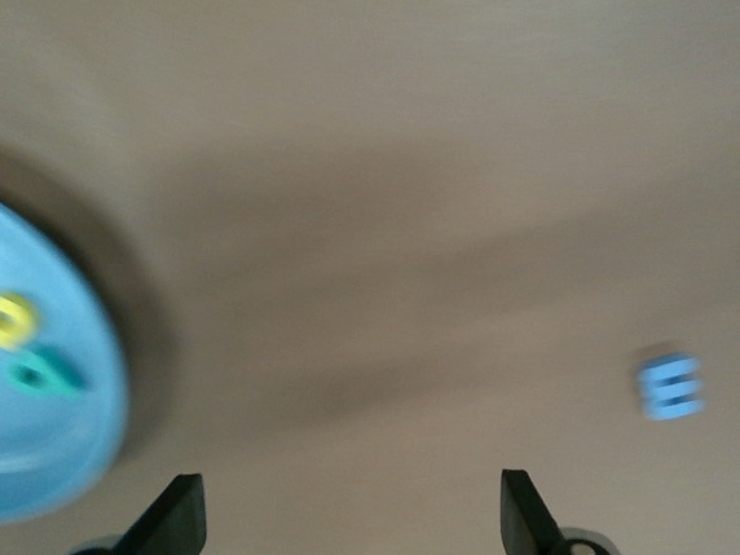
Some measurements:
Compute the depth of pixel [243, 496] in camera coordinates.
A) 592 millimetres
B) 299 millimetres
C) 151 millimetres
B)
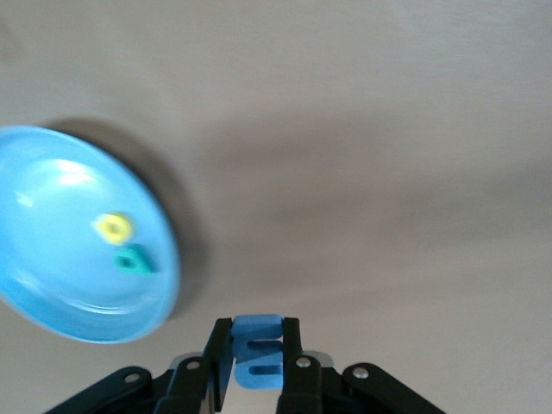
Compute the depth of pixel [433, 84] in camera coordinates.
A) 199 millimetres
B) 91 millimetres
A)
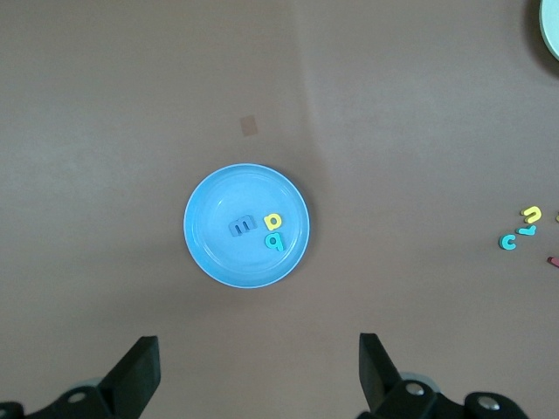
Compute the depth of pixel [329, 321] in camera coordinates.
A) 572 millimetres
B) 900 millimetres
A)
